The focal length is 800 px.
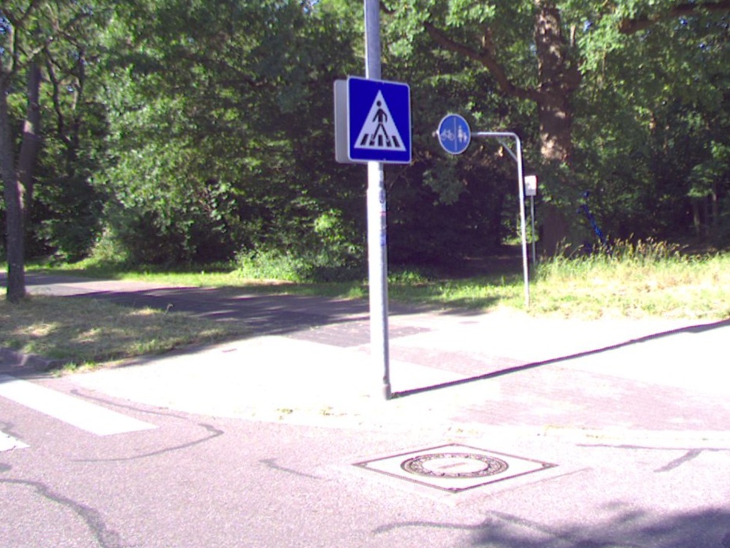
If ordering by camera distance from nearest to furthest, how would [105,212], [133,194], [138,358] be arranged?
[138,358]
[133,194]
[105,212]

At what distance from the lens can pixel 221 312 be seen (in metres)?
15.1

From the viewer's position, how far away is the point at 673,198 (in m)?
38.2

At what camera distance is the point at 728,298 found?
12884 millimetres

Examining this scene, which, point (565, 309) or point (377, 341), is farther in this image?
point (565, 309)

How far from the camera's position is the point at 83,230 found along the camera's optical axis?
35934 mm

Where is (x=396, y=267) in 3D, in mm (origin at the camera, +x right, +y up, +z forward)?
(906, 189, 22540)

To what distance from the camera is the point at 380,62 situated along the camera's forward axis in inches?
869

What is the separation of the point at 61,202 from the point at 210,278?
15574 millimetres

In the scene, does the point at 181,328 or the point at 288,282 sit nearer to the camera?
the point at 181,328

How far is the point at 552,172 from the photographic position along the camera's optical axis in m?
19.8

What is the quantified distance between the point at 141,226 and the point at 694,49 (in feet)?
60.6

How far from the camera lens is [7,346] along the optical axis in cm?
1161

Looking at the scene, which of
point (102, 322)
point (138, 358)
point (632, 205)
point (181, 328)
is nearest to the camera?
point (138, 358)

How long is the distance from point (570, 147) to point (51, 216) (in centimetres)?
2917

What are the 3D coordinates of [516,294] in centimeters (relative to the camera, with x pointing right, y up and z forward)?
(288, -37, 1494)

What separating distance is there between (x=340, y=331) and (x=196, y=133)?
7.94 m

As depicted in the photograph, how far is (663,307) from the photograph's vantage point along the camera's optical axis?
12008 millimetres

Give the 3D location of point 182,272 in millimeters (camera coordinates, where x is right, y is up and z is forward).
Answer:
(-6088, 98, 27647)

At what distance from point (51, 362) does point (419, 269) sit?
13002 millimetres

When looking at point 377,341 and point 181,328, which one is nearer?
point 377,341

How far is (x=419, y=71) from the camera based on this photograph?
73.1 feet

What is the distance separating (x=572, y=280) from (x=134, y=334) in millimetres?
9687
